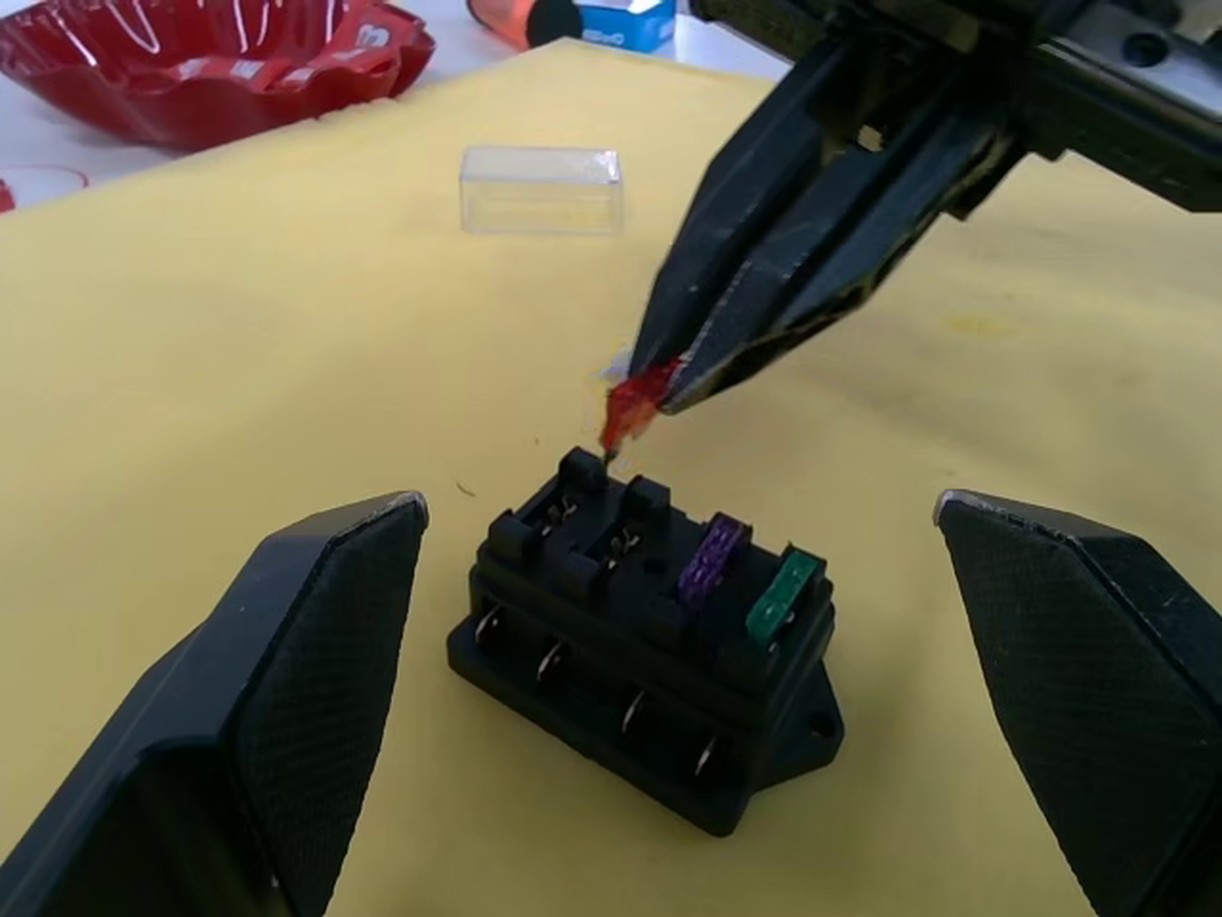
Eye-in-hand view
What's the depth of the red fuse at [631, 407] in this frame? I need it in centimeters.
13.7 centimeters
The red fuse at [631, 407]: how long? I need it in centimeters.
2.0 centimeters
How far away does the fuse box at [650, 650] sit from the point where this was shot? I need it in centimeters.
13.0 centimeters
